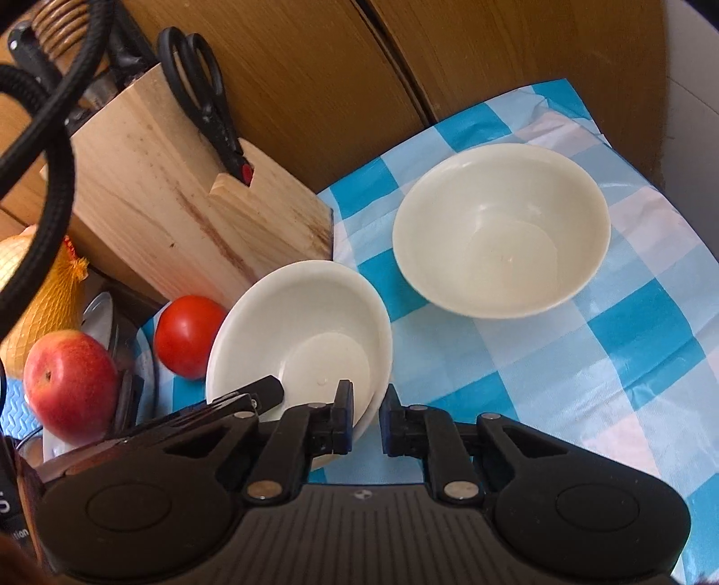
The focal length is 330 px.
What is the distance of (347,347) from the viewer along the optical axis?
6.94 inches

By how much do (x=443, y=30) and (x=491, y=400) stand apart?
0.914 ft

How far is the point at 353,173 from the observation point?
298 mm

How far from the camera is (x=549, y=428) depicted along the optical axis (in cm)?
14.1

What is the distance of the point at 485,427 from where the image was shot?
83 millimetres

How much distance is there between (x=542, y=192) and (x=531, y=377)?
105 mm

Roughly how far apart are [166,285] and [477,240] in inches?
9.79

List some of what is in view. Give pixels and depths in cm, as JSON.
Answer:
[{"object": "checked cloth", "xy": [629, 351], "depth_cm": 13.3}]

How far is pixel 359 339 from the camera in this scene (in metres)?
0.170

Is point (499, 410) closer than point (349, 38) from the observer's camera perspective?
Yes

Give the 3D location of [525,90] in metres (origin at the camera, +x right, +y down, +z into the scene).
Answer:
(0.157, -0.214, 0.241)

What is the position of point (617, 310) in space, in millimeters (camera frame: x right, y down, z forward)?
(140, -1, 145)

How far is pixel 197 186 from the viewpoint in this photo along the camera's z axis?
176 millimetres

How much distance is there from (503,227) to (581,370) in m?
0.098

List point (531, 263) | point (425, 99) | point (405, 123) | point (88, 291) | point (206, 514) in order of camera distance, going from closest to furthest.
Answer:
point (206, 514)
point (531, 263)
point (425, 99)
point (405, 123)
point (88, 291)

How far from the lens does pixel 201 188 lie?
178 mm

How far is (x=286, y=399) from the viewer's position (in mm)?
185
